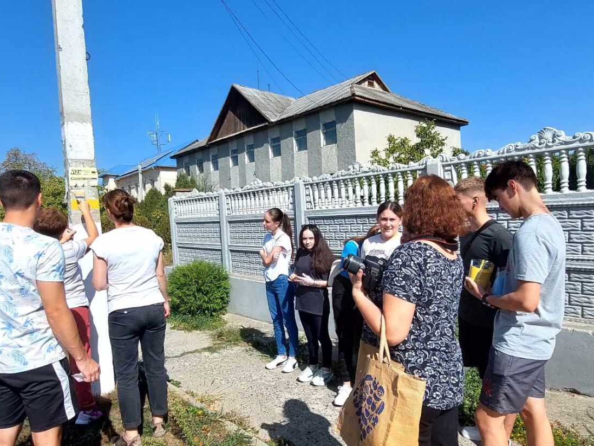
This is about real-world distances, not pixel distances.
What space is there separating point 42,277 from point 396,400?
1671 millimetres

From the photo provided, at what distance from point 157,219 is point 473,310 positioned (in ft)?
45.0

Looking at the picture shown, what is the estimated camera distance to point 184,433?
3.18 meters

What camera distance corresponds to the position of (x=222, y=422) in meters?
3.46

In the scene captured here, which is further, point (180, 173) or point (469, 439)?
point (180, 173)

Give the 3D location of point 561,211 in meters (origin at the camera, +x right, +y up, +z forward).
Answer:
(2.29, 0.10, 4.01)

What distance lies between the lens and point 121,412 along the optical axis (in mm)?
3054

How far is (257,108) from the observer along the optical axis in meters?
25.2

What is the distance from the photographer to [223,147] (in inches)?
1124

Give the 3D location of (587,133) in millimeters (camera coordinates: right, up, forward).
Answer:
(2351, 726, 3759)

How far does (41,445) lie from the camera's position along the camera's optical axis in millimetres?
2179

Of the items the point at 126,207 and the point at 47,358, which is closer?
the point at 47,358

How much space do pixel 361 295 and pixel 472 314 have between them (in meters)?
1.48

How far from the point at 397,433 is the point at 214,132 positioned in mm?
29054

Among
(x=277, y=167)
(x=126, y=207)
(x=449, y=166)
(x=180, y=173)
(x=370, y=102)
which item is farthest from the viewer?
(x=180, y=173)

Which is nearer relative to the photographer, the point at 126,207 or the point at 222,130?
the point at 126,207

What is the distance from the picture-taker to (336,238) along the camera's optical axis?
5896mm

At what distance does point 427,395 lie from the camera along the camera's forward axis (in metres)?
1.92

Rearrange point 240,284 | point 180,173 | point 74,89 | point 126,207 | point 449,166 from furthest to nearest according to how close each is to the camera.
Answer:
1. point 180,173
2. point 240,284
3. point 449,166
4. point 74,89
5. point 126,207

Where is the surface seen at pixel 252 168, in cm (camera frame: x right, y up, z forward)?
(-272, 323, 2654)

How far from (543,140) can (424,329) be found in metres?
2.87

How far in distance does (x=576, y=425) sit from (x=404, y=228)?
2.61 m

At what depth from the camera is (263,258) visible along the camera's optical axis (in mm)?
4749
